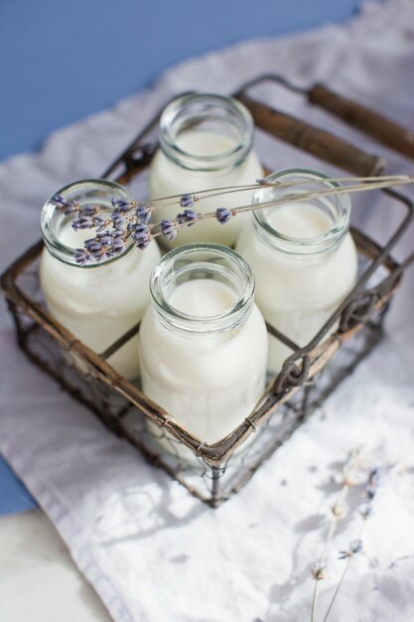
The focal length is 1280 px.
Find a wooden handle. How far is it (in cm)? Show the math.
Pixel: (313, 139)
Edges: (236, 96), (378, 172)
Size in pixels = √((378 − 236)² + (172 − 96)²) = 161 px
Actual size ≈ 8.9 cm
Depth = focal length × actual size ÷ size in pixels = 1280 × 8.9 ÷ 161 = 70.8 cm
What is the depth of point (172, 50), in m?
0.850
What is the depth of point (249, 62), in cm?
86.4
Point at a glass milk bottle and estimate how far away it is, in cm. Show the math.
Pixel: (203, 343)
Edges: (189, 456), (203, 243)
Size in pixels = √((203 − 189)² + (456 − 243)²) = 213 px
Actual size ≈ 10.1 cm
Depth = focal length × actual size ÷ size in pixels = 1280 × 10.1 ÷ 213 = 60.7 cm
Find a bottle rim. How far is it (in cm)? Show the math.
Pixel: (189, 270)
Edges: (150, 284), (254, 288)
Size in pixels = √((254 − 150)² + (288 − 284)²) = 104 px
Actual size ≈ 4.9 cm
Depth = focal length × actual size ÷ size in pixels = 1280 × 4.9 ÷ 104 = 60.3 cm
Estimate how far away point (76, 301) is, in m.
0.628
